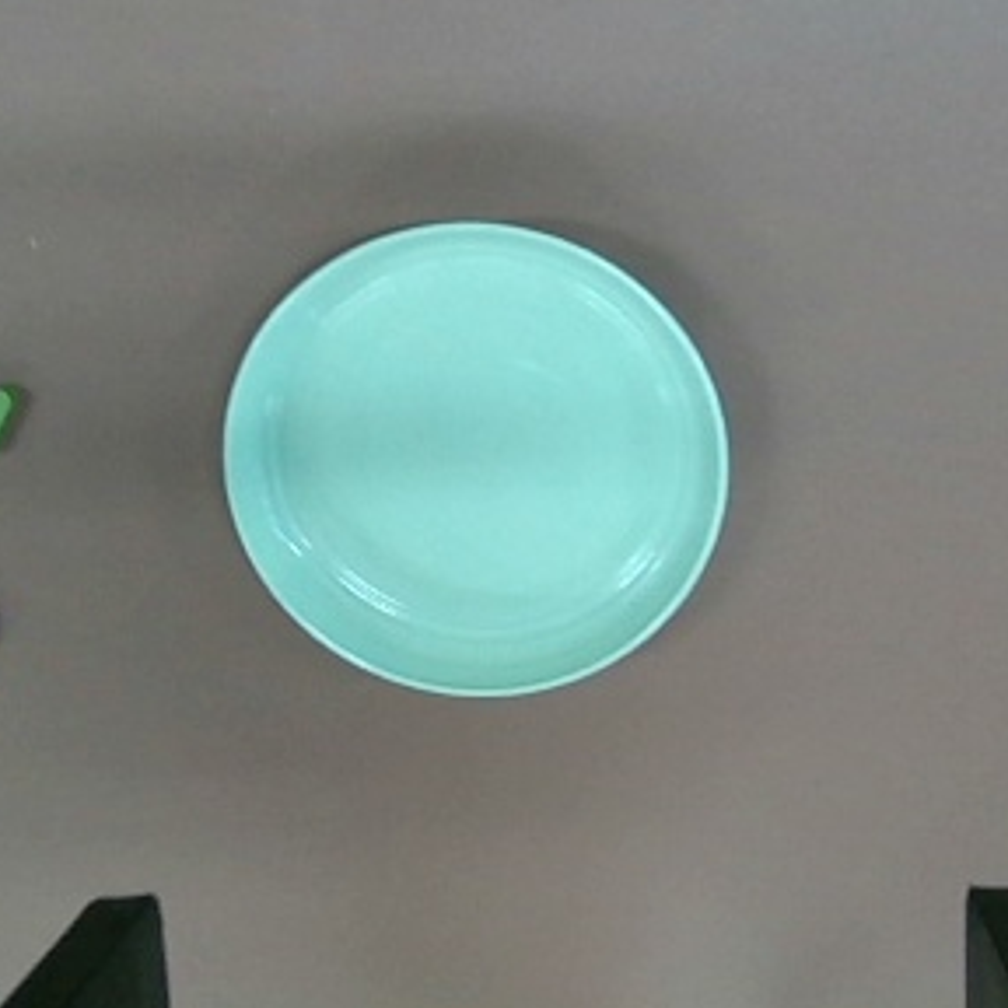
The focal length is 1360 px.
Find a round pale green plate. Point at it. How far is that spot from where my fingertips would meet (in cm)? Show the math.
Where the fingertips would meet: at (565, 915), depth: about 16.4 cm
Round pale green plate: at (474, 418), depth: about 55.2 cm
Forward = object depth - fingertip depth = 55.2 - 16.4 = 38.8 cm
Right of the fingertips: about -6.3 cm
Down from the fingertips: about -6.1 cm
Total distance = sqrt(forward^2 + right^2 + down^2) = sqrt(38.8^2 + (-6.3)^2 + (-6.1)^2) = 39.8 cm
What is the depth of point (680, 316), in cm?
54.6
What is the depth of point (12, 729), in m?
0.594
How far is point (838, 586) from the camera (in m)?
0.582
